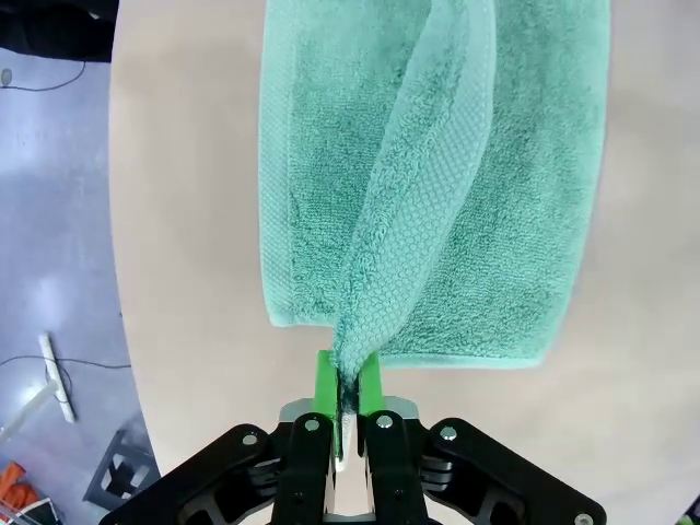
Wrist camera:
Which one is farther, camera-wise: point <150, 278> or point <51, 246>? Point <51, 246> sits farther back.
Which one is farther, camera-wise: point <226, 374> or point <448, 444>? Point <226, 374> sits farther back.
Which one is farther, camera-wise: point <376, 333> or point <61, 109>? Point <61, 109> sits farther back.
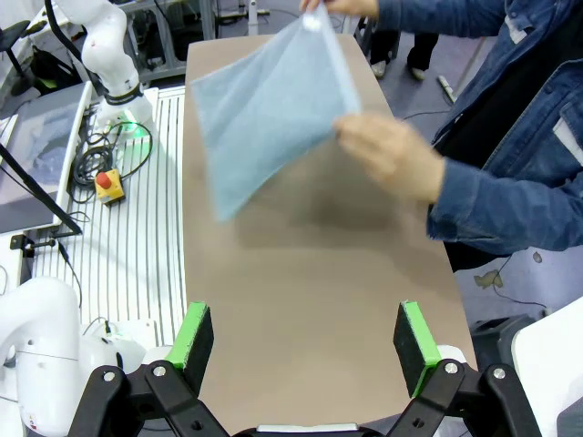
Which one is farther, camera-wise: point <480, 309> or point <401, 180>? Point <480, 309> sits farther back.
Which one is farther, camera-wise: point <177, 85> or point <262, 344>? Point <177, 85> sits farther back.
Which one is farther, camera-wise: point <90, 368> or point <88, 172>? Point <88, 172> sits farther back.
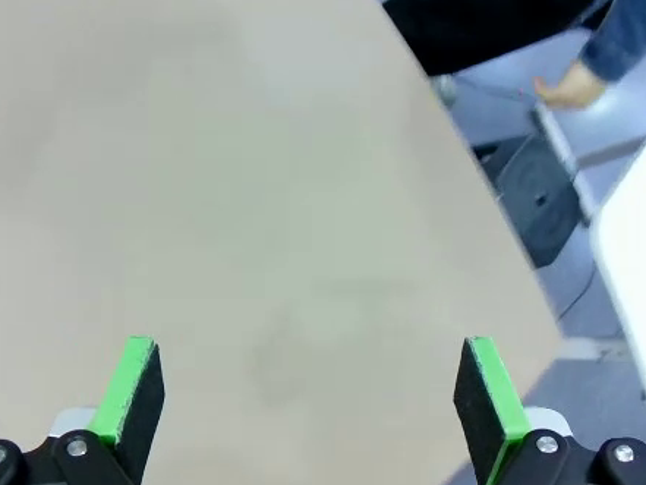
Which one is farther, camera-wise: point <567, 219> or point <437, 482>? Point <567, 219> sits farther back.
Which one is farther, camera-wise: point <470, 88> or point <69, 318>? Point <470, 88> sits farther back.
Which one is farther, camera-wise: point <563, 134> or point <383, 50>? Point <563, 134> sits farther back.
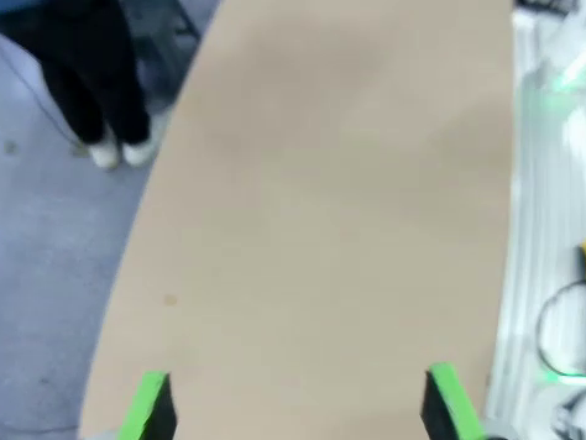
Which one is farther, camera-wise: point <71, 361> or point <397, 150>? Point <71, 361> sits farther back.
Which one is farther, camera-wise: point <518, 315> or point <437, 351>? Point <518, 315> sits farther back.
Which one is farther, camera-wise: point <280, 242> or point <283, 66>? Point <283, 66> sits farther back.
